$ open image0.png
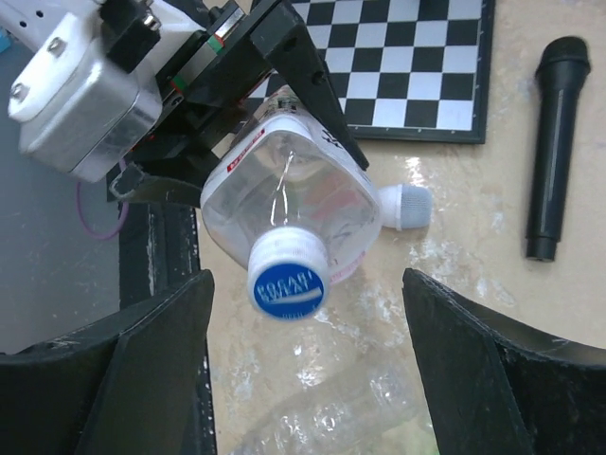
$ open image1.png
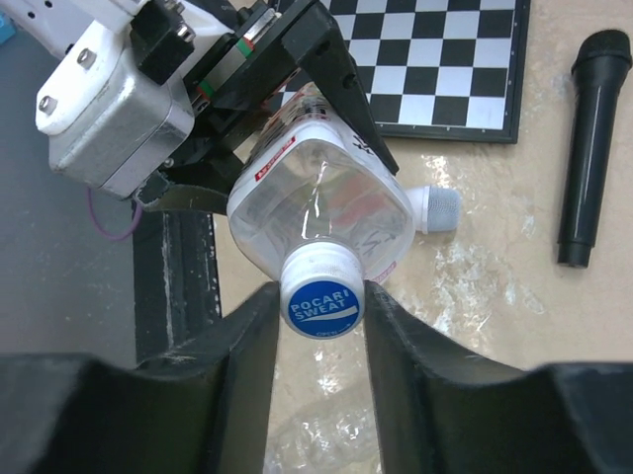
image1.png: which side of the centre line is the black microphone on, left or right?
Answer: right
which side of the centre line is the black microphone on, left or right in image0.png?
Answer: right
